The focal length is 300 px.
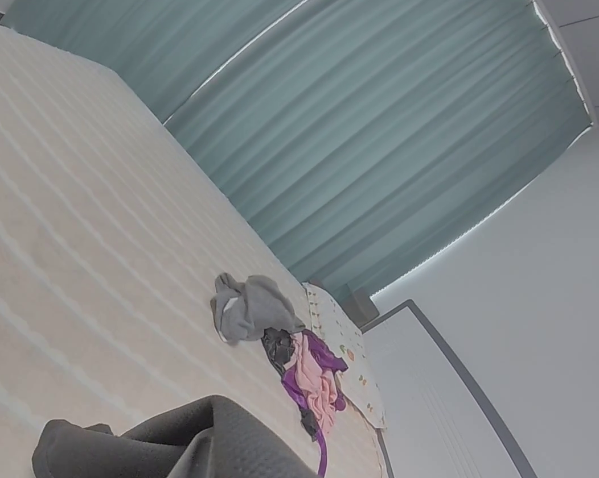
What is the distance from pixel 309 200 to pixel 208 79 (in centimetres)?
93.2

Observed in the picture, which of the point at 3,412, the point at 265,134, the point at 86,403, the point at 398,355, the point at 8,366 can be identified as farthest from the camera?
the point at 265,134

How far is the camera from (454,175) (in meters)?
1.832

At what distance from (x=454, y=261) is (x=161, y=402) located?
1830 mm

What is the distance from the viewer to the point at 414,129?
68.29 inches

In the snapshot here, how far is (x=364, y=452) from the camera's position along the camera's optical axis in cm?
83.3

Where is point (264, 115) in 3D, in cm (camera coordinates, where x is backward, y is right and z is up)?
(-166.1, -18.1, 71.5)

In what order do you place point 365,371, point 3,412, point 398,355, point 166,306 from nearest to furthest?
point 3,412 → point 166,306 → point 365,371 → point 398,355

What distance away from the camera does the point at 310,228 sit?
6.130 feet

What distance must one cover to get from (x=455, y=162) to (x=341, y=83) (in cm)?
84.3

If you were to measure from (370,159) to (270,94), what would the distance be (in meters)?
0.686

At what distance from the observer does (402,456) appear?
89.9 centimetres

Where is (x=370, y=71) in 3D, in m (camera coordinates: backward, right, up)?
(-1.629, 0.436, 0.964)

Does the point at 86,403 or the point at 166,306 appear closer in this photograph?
the point at 86,403

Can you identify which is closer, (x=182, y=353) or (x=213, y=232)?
(x=182, y=353)

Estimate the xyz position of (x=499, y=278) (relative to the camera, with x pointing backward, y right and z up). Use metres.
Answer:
(-1.392, 1.025, -0.168)

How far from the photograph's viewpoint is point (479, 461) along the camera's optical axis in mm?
729

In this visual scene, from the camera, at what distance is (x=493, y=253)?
1.579 metres

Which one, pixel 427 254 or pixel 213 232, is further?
pixel 427 254

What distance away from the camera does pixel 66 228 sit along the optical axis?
358 millimetres

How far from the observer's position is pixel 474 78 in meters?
1.666

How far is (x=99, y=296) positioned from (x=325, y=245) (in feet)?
5.355

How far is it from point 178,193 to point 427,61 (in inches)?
64.90
